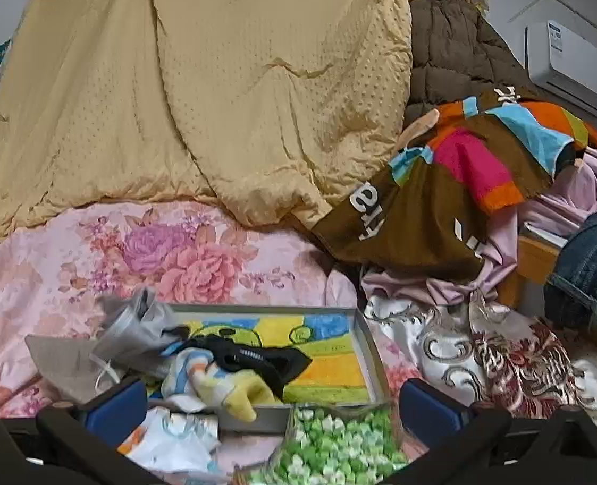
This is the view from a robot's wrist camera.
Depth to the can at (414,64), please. Can not found
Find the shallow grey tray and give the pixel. (367,348)
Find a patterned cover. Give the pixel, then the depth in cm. (524,358), 35.3 cm
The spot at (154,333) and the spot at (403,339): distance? Roughly 33.7 cm
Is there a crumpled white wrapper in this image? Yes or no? Yes
